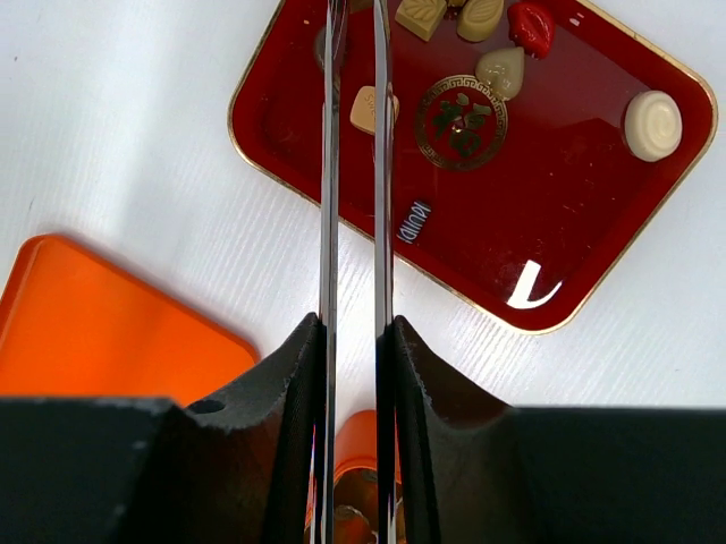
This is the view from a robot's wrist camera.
my fingertips and the red tray at <568, 227>: how far apart? Give it in millimeters. Number only. Answer: 182
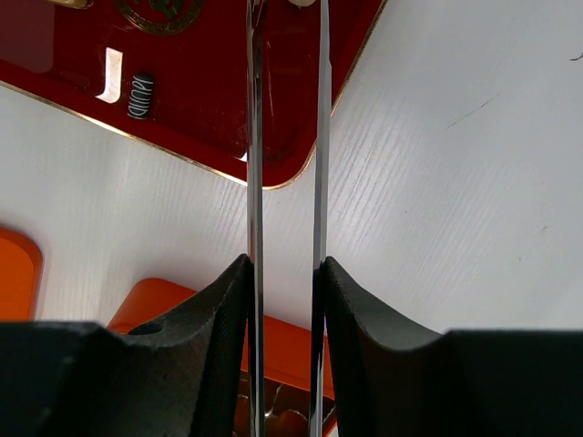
my fingertips and the tray at <201, 119>: how far apart? Give it in millimeters. Number only. Answer: 125
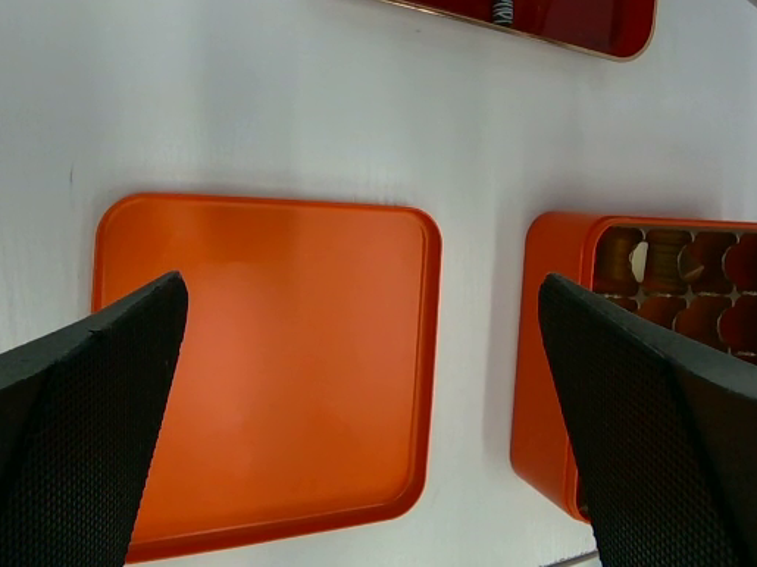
my fingertips and the flat orange lid at <263, 362>: how far apart? Give it in millimeters. Number only. Answer: 183
